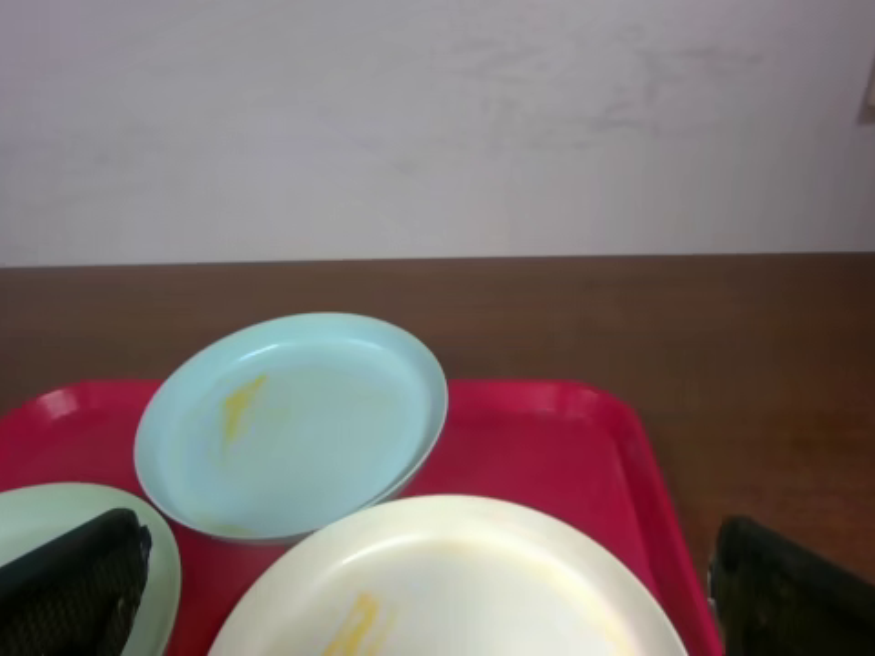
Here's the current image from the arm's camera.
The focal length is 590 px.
- Suppose the robot wants the back mint plate at (x=294, y=418) to leave its view as fast as possible. Should it rotate the camera left or right?
- Right
- As a diptych made by cutting this image in two, which panel shows the part of the back mint plate at (x=294, y=418), left or right?
- Left
